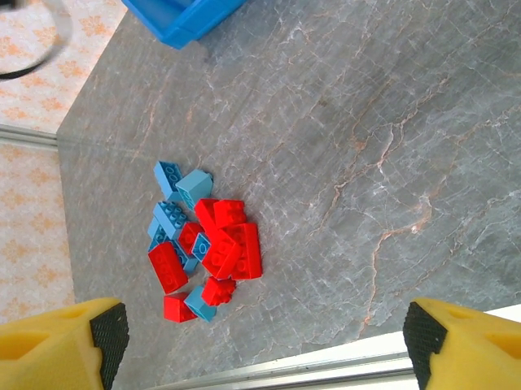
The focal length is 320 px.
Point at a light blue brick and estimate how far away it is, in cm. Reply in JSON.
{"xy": [194, 187], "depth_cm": 42.3}
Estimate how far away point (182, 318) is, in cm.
42.9
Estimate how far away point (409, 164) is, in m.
0.277
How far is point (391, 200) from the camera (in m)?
0.285
